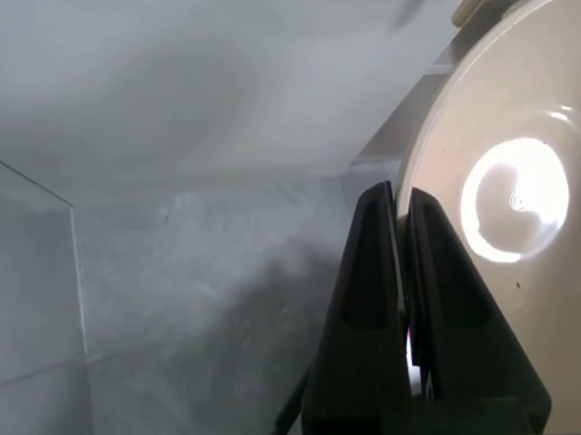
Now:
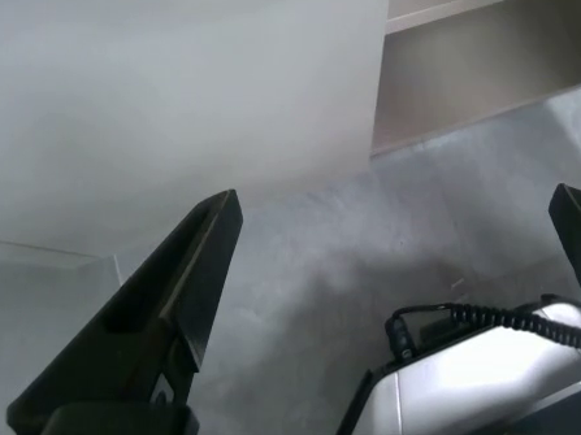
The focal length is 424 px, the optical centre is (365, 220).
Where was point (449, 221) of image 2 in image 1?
hidden
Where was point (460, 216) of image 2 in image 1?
hidden
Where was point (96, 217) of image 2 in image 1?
[113, 168]
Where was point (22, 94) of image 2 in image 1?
[170, 60]
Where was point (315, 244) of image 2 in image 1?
[276, 231]
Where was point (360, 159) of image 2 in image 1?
[342, 163]
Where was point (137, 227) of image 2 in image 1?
[132, 185]
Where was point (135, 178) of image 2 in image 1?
[175, 141]
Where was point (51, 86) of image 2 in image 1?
[193, 59]
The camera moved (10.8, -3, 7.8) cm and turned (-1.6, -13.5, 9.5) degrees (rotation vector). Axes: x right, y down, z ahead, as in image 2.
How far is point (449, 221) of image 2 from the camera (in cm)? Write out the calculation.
In image 1: hidden, so can't triangulate
Depth by eye ≈ 71.2 cm
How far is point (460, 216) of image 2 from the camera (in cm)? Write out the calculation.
In image 1: hidden, so can't triangulate
Depth by eye ≈ 71.4 cm
